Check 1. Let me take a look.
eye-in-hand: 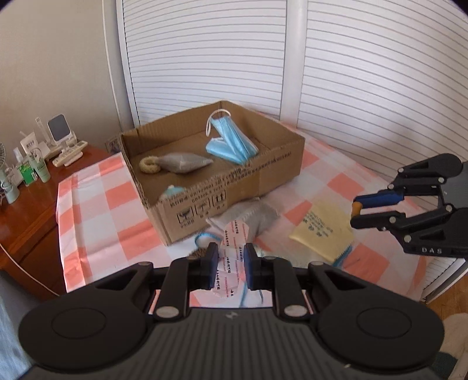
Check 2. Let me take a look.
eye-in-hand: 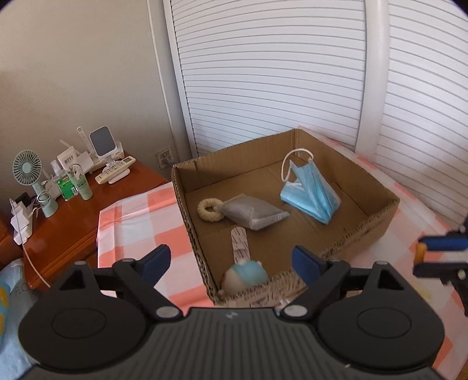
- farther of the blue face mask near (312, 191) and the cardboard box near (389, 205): the blue face mask
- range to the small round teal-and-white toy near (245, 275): 205 mm
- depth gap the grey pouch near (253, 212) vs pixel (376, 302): 233 mm
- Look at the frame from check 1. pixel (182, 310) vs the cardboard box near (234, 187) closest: pixel (182, 310)
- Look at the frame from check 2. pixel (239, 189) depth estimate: 380 mm
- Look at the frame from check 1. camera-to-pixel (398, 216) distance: 162 mm
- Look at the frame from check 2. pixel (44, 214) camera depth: 477 mm
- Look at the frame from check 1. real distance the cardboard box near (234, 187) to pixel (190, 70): 581 mm
